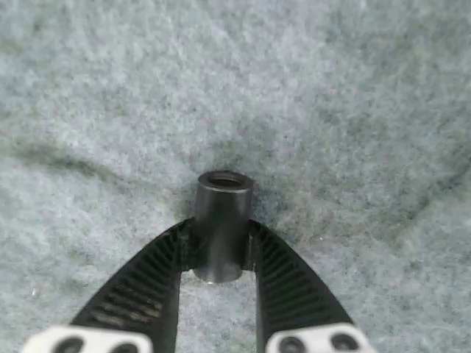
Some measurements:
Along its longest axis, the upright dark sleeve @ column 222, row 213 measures 4 cm.
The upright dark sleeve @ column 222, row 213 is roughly 2 cm across.
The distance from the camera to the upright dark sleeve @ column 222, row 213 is 11 cm.
